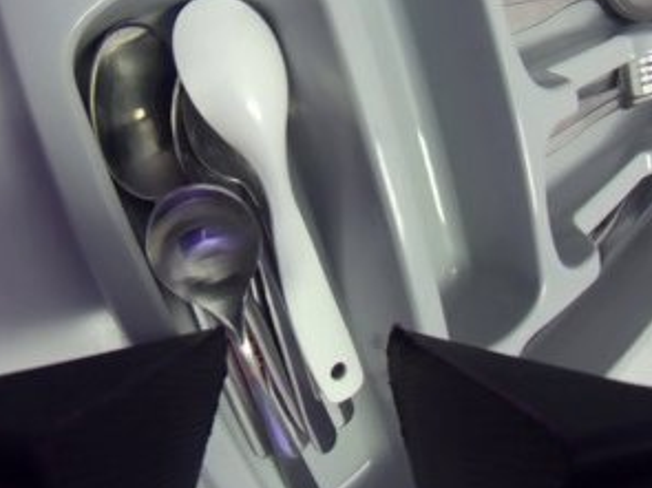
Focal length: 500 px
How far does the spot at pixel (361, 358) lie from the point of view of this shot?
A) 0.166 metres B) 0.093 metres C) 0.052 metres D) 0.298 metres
A) 0.166 metres
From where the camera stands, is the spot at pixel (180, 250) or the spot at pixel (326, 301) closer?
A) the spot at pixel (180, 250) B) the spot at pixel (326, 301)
A) the spot at pixel (180, 250)
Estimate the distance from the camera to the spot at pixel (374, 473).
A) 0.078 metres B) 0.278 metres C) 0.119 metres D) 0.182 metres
D) 0.182 metres
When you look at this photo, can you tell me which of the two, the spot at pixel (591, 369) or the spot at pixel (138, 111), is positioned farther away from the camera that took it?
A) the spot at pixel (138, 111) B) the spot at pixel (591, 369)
B) the spot at pixel (591, 369)
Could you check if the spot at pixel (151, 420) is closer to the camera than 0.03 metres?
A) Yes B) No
B) No
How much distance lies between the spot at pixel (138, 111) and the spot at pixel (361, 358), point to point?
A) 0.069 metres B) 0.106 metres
B) 0.106 metres
